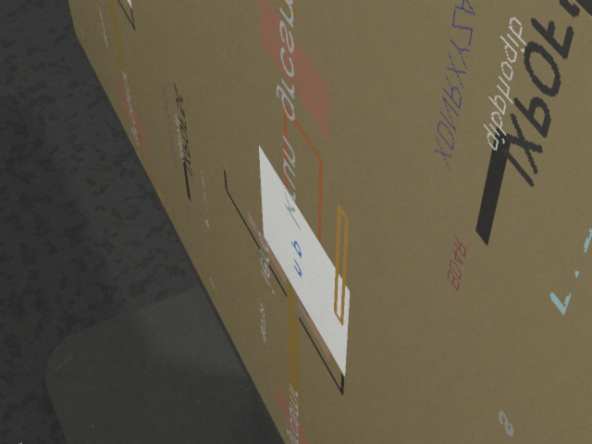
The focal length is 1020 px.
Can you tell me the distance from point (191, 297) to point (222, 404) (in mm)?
69

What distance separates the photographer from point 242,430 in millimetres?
503

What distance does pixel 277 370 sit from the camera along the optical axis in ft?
1.24

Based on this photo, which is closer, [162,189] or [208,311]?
[162,189]

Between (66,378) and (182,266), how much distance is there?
0.10 meters

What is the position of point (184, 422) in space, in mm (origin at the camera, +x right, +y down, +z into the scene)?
(-55, 99, 506)

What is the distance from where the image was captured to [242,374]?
523 mm

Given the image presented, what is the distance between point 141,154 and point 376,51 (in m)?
0.32

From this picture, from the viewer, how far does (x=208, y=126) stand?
343 mm

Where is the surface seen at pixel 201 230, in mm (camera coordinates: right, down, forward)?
(-39, 4, 422)

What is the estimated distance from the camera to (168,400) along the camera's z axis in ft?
1.69

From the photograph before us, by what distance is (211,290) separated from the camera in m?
0.45

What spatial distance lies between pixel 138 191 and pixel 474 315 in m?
0.45

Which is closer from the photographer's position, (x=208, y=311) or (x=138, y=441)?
(x=138, y=441)

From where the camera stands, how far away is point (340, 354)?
287 mm

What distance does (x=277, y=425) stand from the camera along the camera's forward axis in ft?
1.36

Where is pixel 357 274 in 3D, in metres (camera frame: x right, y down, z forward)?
(0.015, 0.013, 0.248)

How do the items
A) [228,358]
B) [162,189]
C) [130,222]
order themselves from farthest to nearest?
[130,222], [228,358], [162,189]

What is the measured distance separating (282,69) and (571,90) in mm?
120

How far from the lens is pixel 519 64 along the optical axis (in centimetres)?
14.5

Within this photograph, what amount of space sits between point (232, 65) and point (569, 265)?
0.16m

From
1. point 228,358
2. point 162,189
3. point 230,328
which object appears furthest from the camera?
point 228,358
